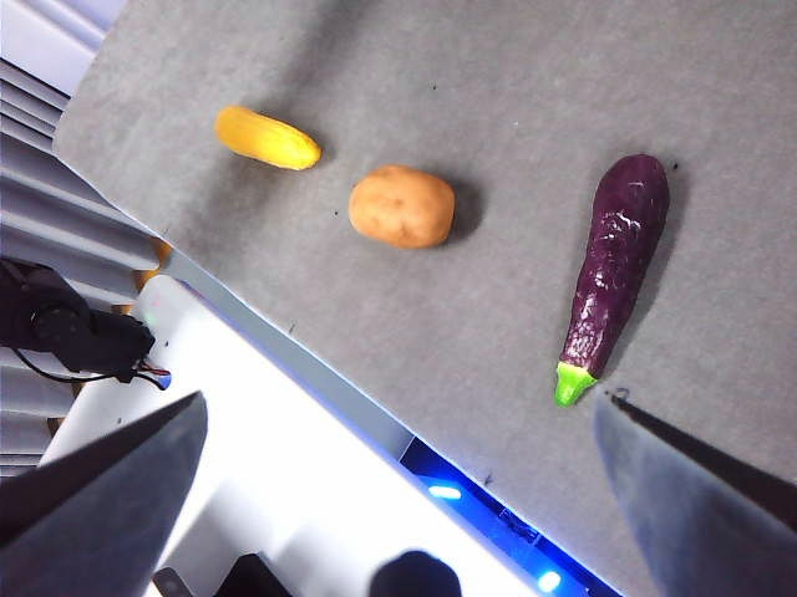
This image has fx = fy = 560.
- If the eggplant were packed so it is in the same image column as the potato, would that mean pushing it right?
- No
- Suppose a caption reads 'the potato appears on the right side of the eggplant'. Is the caption correct?
- No
